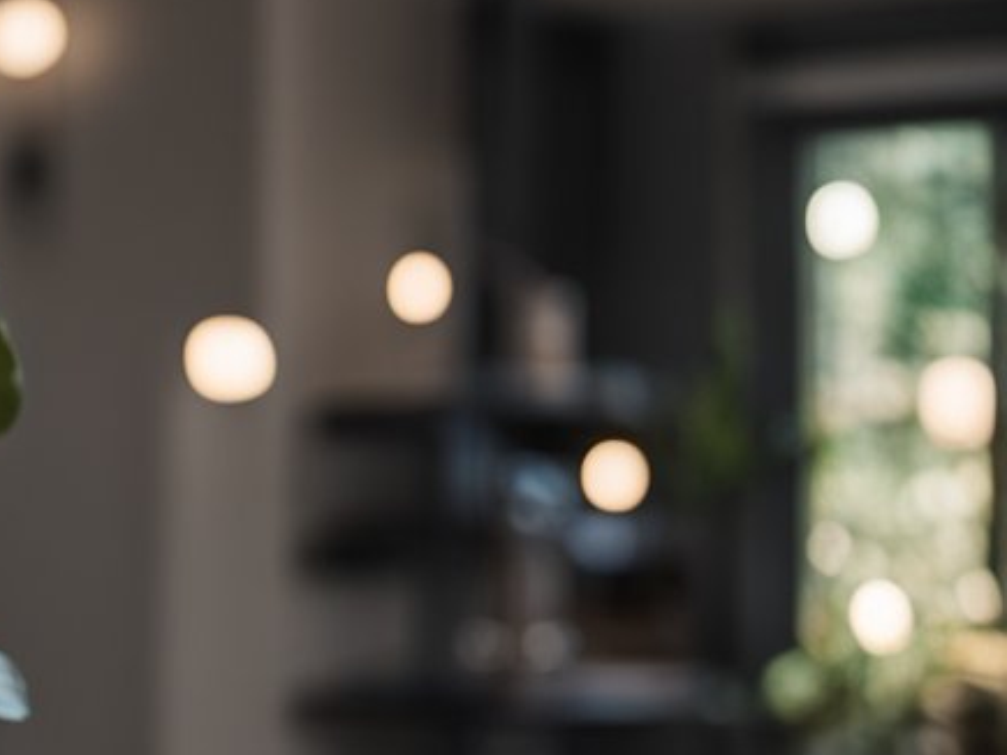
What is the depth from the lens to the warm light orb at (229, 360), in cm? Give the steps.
Edge pixels: (181, 360), (277, 360)
Physical size parallel to the image plane ≈ 20.0 cm
Size in pixels = 277 - 181 = 96 px
Focal length ≈ 3570 px
Depth = focal length · physical size / size in pixels = 3570 · 20.0 / 96 = 743.8 cm
